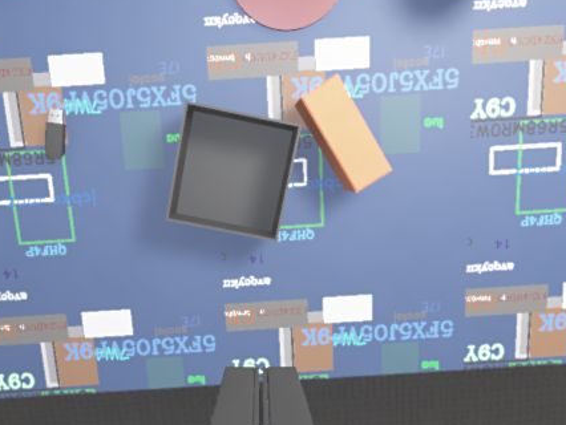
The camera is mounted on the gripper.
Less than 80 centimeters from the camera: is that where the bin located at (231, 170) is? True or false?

True.

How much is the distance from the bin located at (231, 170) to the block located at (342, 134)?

Roughly 10.7 centimeters.

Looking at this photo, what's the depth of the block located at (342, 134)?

Roughly 39.9 centimeters.

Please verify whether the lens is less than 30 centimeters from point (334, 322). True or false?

False.

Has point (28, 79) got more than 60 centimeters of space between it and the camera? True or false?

False.

